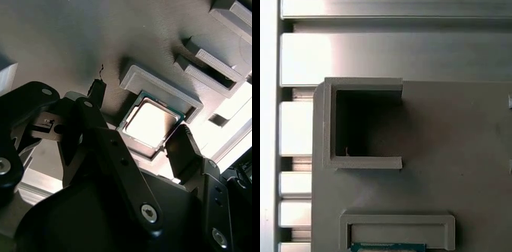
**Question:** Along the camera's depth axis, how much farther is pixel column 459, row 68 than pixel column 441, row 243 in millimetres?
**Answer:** 26

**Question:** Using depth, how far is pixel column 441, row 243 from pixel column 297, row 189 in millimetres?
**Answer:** 85

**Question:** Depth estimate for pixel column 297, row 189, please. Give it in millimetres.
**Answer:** 169

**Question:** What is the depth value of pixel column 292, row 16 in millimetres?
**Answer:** 180

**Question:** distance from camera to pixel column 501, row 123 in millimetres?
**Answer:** 165

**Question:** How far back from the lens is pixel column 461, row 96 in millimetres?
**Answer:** 167

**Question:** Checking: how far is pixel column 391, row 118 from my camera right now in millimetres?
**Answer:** 166

